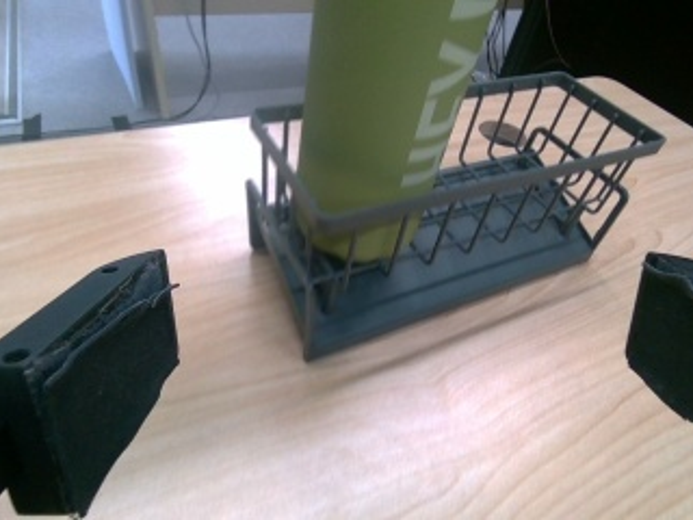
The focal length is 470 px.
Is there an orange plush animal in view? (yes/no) No.
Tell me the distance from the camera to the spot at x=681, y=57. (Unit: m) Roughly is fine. 1.15 meters, roughly.
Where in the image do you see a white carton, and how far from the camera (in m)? There isn't a white carton in this view.
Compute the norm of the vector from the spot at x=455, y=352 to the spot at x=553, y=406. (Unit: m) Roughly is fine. roughly 0.06 meters
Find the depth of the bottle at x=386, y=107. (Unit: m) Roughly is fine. Around 0.18 meters.
